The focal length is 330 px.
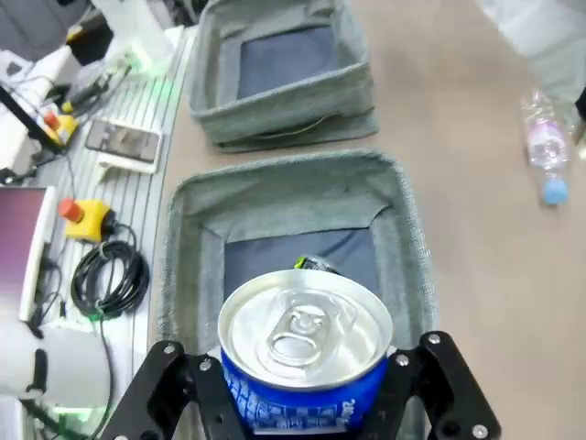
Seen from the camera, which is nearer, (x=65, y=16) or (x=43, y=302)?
(x=43, y=302)

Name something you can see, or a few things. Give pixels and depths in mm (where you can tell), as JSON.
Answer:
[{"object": "blue can", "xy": [302, 342]}, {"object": "basket", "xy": [285, 190], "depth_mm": 344}]

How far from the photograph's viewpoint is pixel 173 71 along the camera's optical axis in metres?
0.763

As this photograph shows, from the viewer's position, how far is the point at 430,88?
0.421 m

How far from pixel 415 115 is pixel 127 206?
1.750ft

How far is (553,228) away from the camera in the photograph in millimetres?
307

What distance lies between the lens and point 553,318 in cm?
26.9

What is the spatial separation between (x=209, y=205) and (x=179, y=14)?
2443 millimetres

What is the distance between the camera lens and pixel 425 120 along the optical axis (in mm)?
399

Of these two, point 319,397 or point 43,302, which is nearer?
point 319,397

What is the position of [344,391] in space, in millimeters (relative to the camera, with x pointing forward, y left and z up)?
(90, -15, -49)

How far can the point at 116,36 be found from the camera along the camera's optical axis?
28.15 inches

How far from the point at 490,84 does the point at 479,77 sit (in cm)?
2.2

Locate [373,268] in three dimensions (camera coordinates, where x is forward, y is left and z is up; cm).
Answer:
(32.5, -8.0, -4.1)

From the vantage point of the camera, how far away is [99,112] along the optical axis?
0.751m

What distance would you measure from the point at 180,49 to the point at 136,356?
31.21 inches

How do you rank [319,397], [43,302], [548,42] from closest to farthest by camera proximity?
[319,397]
[548,42]
[43,302]

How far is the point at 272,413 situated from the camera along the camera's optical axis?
86 millimetres
